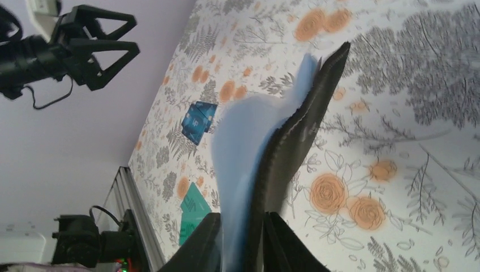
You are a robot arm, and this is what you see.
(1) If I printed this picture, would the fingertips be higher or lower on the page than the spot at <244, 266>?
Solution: higher
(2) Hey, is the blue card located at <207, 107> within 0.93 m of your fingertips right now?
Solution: yes
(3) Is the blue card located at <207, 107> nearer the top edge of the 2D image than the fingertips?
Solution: yes
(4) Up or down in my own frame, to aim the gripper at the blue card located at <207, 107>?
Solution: down
